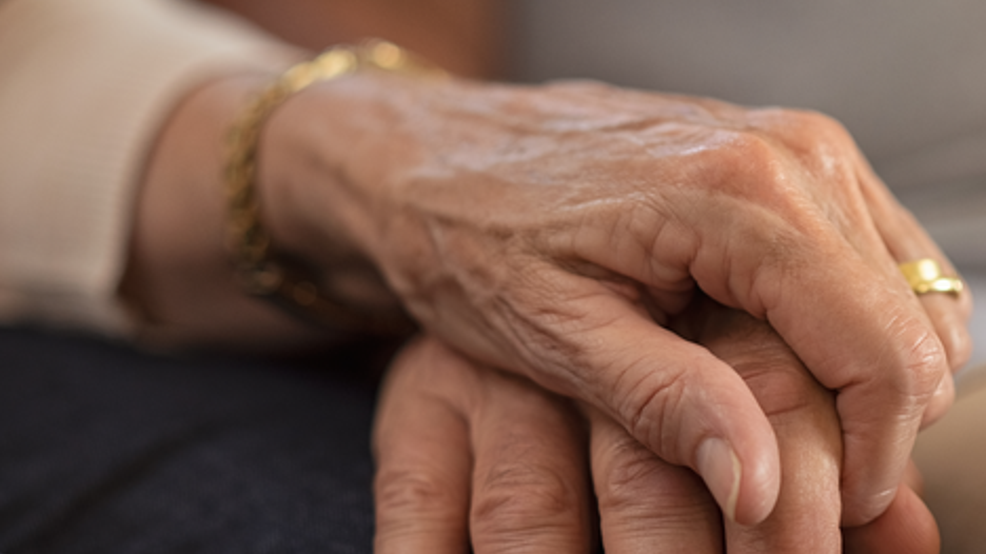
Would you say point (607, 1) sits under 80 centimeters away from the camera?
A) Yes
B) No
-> A)
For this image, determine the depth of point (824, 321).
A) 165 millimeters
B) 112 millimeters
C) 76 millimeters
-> A)
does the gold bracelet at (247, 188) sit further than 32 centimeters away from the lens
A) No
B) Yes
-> A)
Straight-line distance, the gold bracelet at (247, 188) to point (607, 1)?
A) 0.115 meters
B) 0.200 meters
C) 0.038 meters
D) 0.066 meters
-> A)
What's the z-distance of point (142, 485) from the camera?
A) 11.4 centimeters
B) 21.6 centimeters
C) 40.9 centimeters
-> B)
